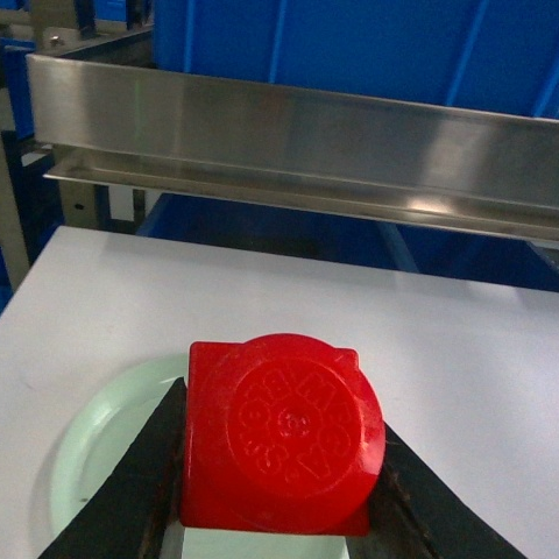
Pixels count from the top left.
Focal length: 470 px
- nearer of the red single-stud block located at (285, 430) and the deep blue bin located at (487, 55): red single-stud block
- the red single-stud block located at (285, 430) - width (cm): 3.0
